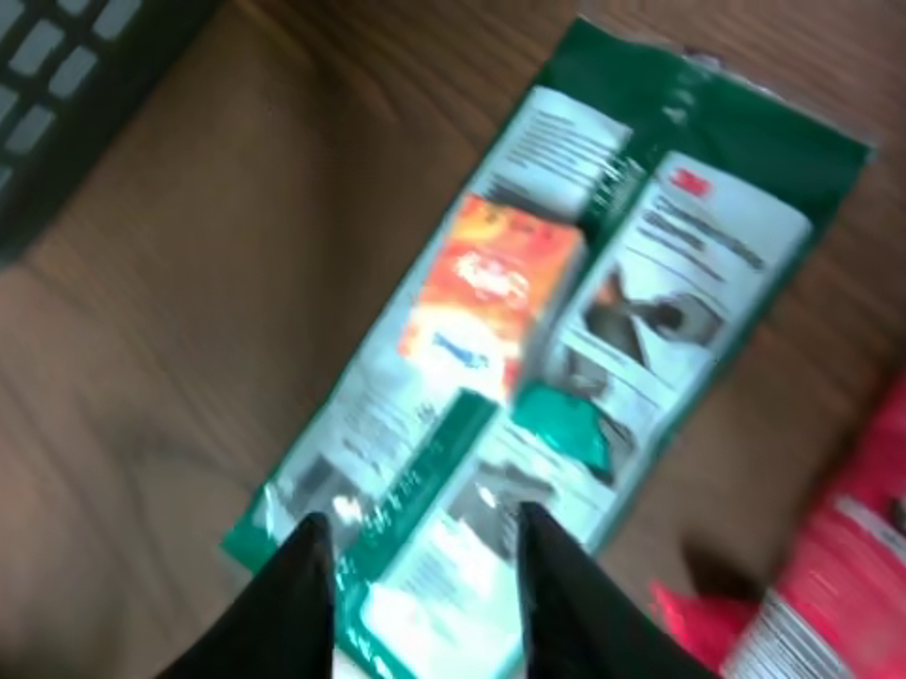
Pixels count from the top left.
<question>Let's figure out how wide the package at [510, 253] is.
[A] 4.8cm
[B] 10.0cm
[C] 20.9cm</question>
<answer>A</answer>
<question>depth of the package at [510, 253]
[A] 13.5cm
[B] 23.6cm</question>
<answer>B</answer>
